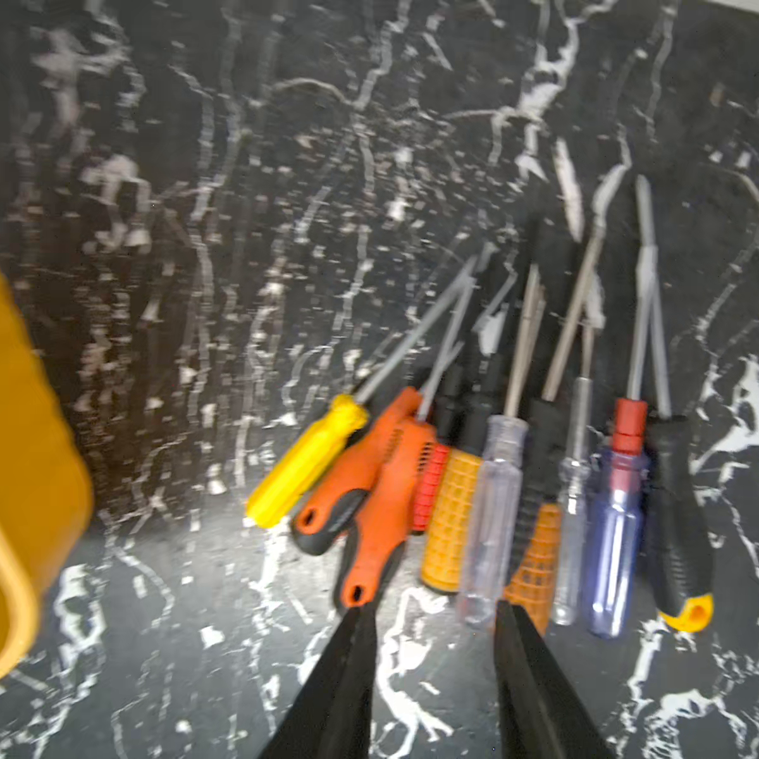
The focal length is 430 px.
what's the forward distance to the screwdriver at (313,451) from the fingertips along the gripper's axis
Roughly is fine. Approx. 10cm
Checking alignment with the screwdriver at (313,451): does the arm go left or right? Left
